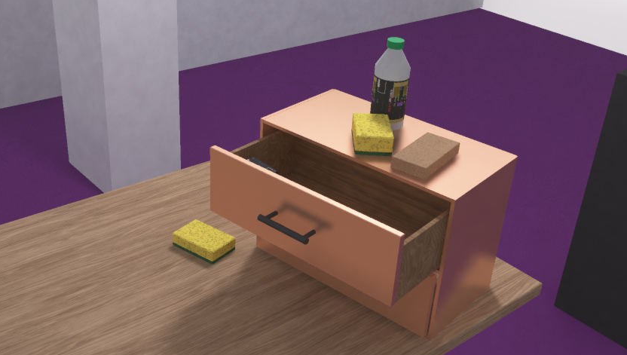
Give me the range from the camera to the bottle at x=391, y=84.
1.35 meters.
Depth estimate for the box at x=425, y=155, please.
Somewhere near 1.26 meters.
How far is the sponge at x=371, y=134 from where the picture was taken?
It's roughly 1.29 meters from the lens.
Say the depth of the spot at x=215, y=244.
1.48 meters, roughly.
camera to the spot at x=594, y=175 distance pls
2.63 meters, roughly.
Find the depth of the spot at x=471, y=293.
About 1.40 meters from the camera.
